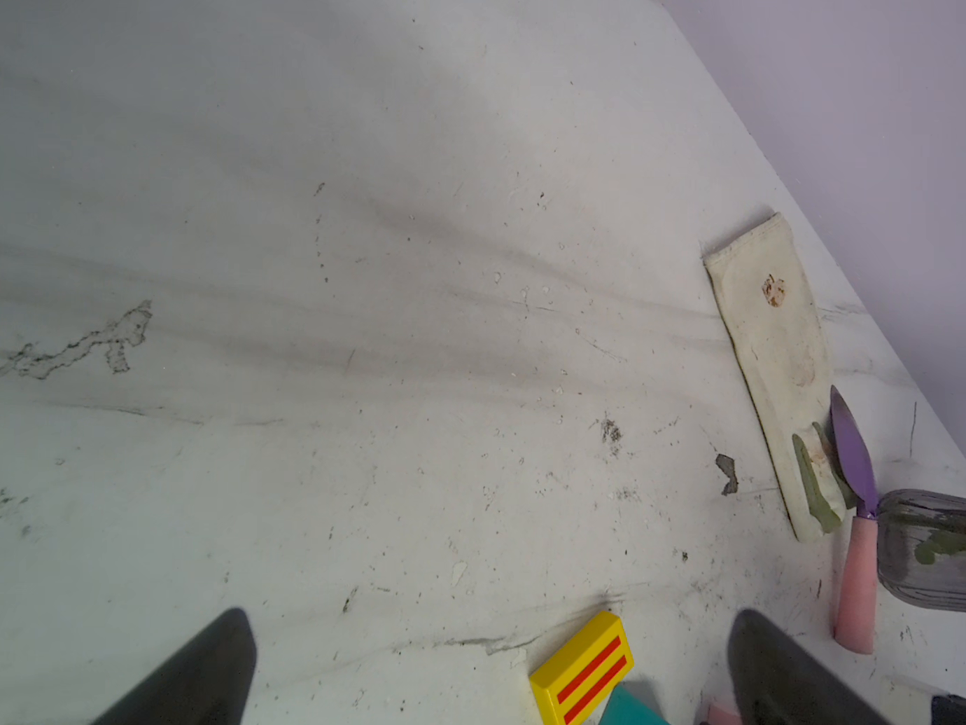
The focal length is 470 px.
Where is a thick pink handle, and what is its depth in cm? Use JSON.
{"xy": [855, 622], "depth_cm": 39.0}
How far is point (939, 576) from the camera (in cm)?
42.2
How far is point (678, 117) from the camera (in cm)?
36.9
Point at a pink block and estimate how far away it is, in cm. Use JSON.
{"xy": [725, 718], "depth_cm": 30.9}
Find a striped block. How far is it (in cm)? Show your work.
Location: (589, 665)
Edges: (541, 714), (623, 631)
Span in the image = √((623 − 541)² + (714 − 631)²) = 117 px
Physical span ≈ 5.9 cm
Distance from the camera = focal length × physical span ÷ span in the image = 470 × 5.9 ÷ 117 = 23.7 cm
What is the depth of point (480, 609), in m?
0.233
